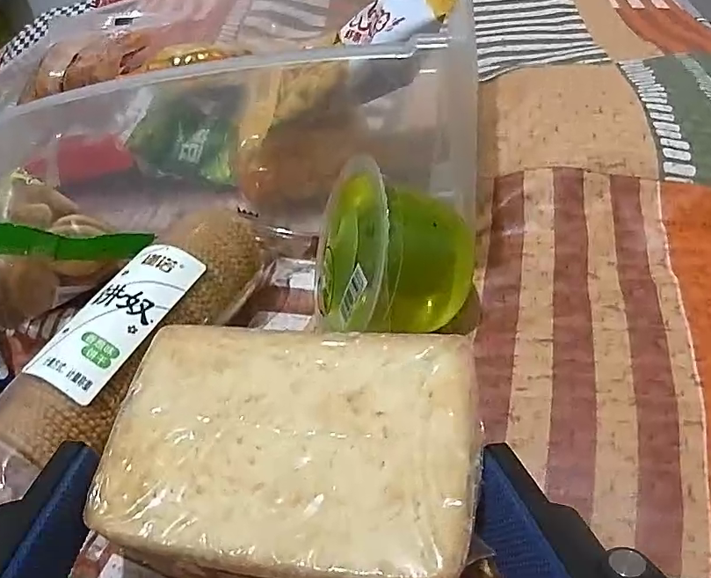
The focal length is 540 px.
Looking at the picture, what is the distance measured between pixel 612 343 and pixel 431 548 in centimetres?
9.5

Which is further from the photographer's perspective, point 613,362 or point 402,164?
point 402,164

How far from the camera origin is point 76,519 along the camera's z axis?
8.9 centimetres

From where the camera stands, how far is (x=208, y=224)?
17.5 cm

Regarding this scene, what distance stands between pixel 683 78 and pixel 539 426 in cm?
20.8

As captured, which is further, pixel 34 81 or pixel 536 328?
pixel 34 81

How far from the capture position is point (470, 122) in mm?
153

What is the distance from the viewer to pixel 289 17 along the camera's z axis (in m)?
0.28

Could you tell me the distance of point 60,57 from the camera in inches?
9.51

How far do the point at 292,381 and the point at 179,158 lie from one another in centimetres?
11.1

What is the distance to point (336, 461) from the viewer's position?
0.10 meters

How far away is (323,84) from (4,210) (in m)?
0.13

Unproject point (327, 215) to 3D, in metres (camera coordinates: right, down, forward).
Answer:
(-0.009, -0.025, 0.182)

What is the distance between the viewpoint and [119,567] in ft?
0.37

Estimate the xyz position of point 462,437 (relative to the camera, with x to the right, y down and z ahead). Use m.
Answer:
(0.021, 0.028, 0.099)

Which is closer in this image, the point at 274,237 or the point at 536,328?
the point at 536,328

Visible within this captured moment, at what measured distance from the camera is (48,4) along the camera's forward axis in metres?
1.41
